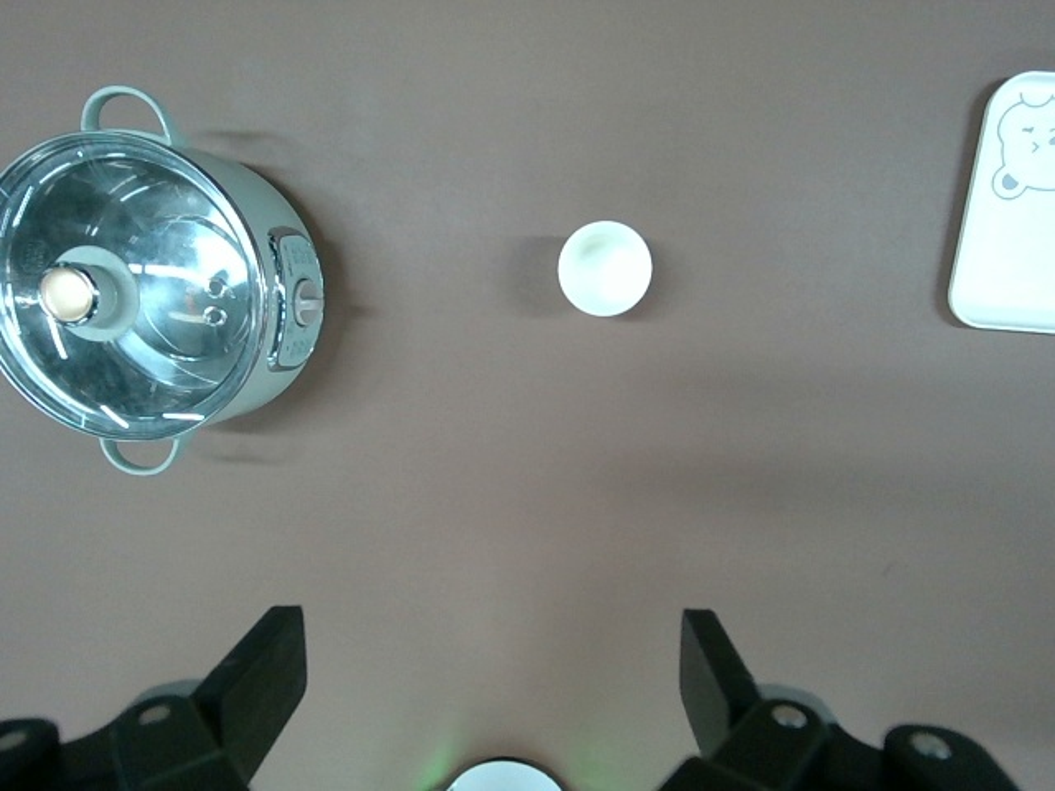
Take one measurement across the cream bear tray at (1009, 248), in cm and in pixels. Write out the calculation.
Physical span ≈ 21.4 cm
Opposite edges: (1000, 86), (1000, 330)
Apparent span = 330 − 86 = 244 px
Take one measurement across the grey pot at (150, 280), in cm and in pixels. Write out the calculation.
Physical span ≈ 26.5 cm
Opposite edges: (26, 398), (253, 171)
Apparent span = √((253 − 26)² + (398 − 171)²) = 321 px
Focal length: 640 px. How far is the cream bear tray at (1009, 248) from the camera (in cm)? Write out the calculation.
Distance from the camera = focal length × physical span / apparent span = 640 × 21.4 / 244 = 56.1 cm
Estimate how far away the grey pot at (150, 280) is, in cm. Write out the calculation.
Distance from the camera = focal length × physical span / apparent span = 640 × 26.5 / 321 = 52.8 cm
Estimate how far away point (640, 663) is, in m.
0.68
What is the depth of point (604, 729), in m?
0.70
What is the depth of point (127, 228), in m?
0.55
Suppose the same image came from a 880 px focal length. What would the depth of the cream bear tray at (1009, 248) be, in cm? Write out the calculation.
Distance from the camera = focal length × physical span / apparent span = 880 × 21.4 / 244 = 77.2 cm
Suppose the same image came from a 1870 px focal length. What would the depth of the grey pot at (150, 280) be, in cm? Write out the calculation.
Distance from the camera = focal length × physical span / apparent span = 1870 × 26.5 / 321 = 154.4 cm
